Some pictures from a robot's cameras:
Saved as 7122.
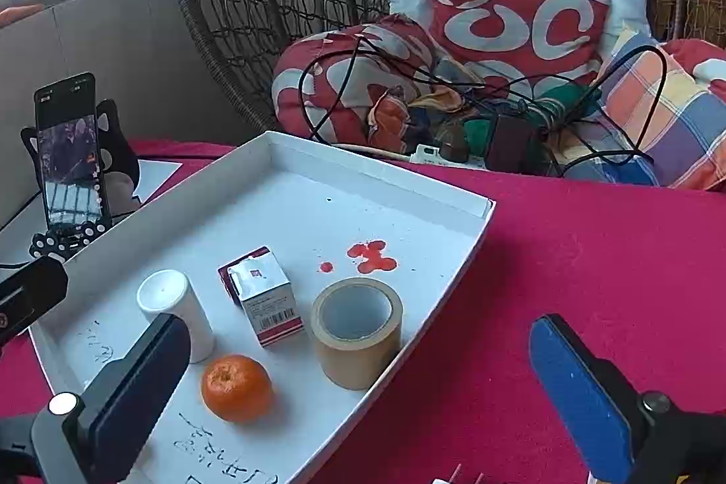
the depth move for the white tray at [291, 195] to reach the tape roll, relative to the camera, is closer
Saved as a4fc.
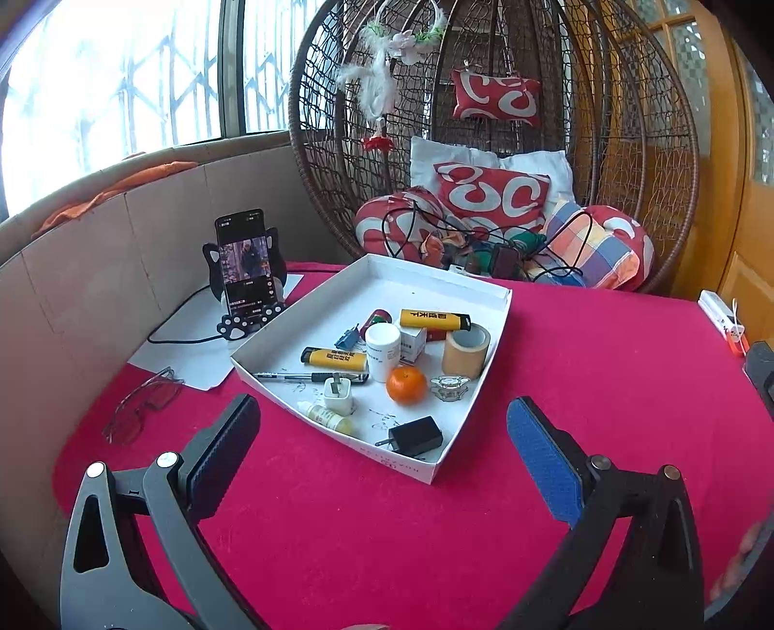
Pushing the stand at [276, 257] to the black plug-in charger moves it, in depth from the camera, closer
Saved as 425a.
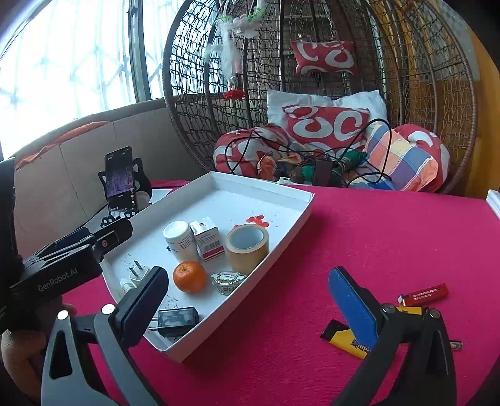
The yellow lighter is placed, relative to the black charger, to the right in this shot.
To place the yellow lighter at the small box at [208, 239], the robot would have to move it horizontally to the left in the image.
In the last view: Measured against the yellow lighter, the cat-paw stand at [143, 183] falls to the left in the image.
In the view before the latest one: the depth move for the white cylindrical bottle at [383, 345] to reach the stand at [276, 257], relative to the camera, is farther
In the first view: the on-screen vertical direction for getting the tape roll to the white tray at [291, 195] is up
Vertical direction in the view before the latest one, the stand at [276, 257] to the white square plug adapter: down.
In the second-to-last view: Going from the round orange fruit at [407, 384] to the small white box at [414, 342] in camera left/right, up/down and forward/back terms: 1.0 cm to the right, 3.9 cm up and 3.4 cm forward.
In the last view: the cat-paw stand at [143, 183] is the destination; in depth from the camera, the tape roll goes farther
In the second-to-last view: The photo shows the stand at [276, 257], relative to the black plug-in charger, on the left.
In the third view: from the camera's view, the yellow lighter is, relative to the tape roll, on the right.
